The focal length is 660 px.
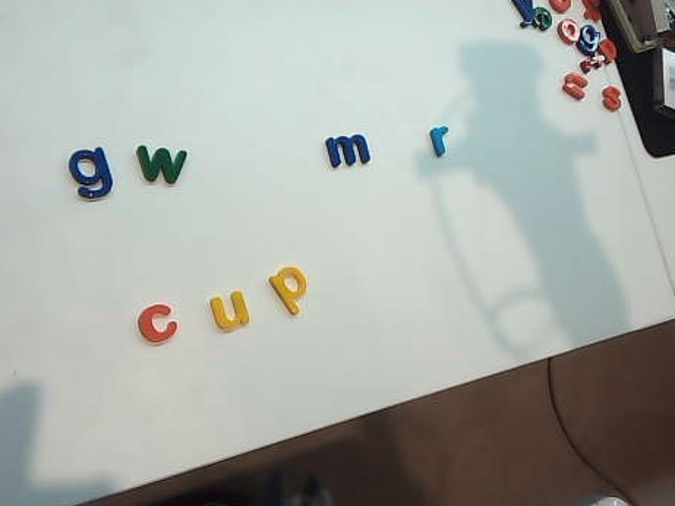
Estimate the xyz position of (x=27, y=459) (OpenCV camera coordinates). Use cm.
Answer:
(-17.8, 11.9, 39.3)

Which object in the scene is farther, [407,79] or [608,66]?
[608,66]

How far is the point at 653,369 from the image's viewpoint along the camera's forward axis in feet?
5.486

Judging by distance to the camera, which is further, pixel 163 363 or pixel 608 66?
pixel 608 66

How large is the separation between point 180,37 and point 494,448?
3.943 ft

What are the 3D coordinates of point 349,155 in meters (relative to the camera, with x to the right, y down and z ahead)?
(0.009, -0.077, 0.518)

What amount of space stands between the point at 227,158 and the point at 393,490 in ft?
3.335

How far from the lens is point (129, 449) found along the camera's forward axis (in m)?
0.415

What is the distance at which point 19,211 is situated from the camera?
41.8 centimetres

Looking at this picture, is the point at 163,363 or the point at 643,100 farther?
the point at 643,100

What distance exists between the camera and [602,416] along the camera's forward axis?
1.577 metres

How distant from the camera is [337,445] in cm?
129.5

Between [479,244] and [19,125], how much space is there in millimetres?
354

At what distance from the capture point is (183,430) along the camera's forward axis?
1.411ft

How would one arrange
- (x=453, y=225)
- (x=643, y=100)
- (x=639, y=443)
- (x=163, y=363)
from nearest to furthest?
1. (x=163, y=363)
2. (x=453, y=225)
3. (x=643, y=100)
4. (x=639, y=443)

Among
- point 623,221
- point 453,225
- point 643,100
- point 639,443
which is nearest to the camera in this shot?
point 453,225

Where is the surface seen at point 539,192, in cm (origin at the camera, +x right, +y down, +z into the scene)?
(18.3, -5.5, 59.5)

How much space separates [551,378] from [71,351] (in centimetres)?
132.2

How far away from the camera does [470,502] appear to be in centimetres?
138.7

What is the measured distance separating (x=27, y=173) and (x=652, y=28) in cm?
59.5

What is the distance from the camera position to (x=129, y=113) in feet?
1.503

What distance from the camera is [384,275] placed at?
0.512 metres

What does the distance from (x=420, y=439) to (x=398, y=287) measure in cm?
93.4
